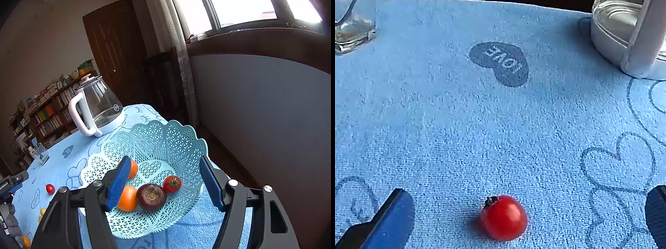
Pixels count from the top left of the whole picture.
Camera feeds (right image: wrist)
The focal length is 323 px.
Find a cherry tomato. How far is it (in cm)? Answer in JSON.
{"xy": [503, 218], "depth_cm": 18.7}
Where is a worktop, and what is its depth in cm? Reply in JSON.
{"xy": [429, 123], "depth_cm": 25.6}
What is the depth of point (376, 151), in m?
0.223
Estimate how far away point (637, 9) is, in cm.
41.3
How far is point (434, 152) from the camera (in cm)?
23.6
